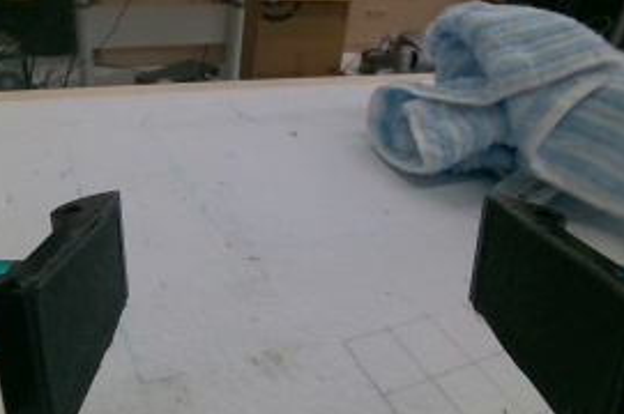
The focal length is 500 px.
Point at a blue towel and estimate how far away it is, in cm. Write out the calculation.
Location: (560, 109)
Endpoints: (549, 181), (581, 25)
Size in the image = sqrt((581 - 549)^2 + (181 - 25)^2) = 159 px
True size ≈ 8.8 cm
Distance = focal length * true size / size in the image = 500 * 8.8 / 159 = 27.7 cm
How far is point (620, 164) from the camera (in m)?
0.258
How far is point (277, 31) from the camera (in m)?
2.372
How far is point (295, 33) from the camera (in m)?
2.417
